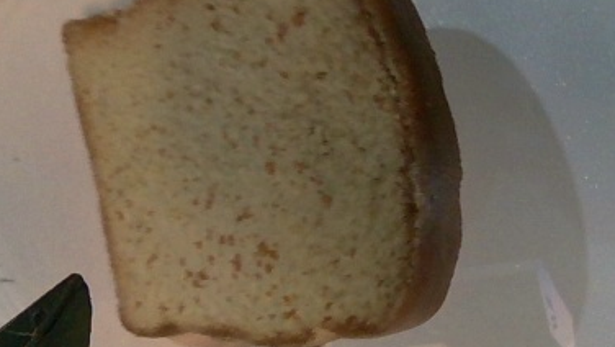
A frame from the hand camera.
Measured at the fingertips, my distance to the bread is 74 millimetres.
